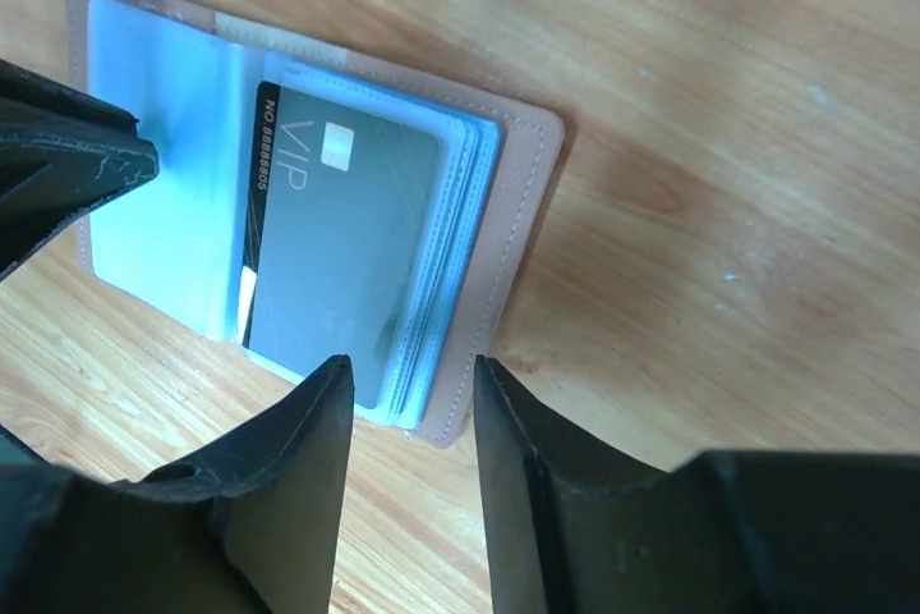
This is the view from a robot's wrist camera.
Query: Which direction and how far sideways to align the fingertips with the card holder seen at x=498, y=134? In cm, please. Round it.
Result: Looks like 3 centimeters right.
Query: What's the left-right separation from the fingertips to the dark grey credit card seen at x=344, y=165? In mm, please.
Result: Approximately 12 millimeters left.
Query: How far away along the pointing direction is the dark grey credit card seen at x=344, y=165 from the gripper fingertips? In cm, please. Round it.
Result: It's 4 centimeters.
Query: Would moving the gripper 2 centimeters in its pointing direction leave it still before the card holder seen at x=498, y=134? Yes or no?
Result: Yes
